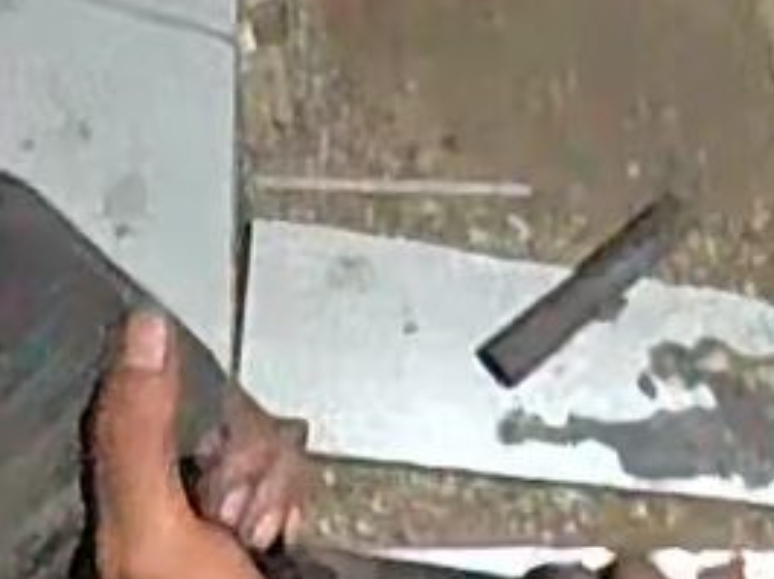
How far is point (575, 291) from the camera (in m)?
0.676
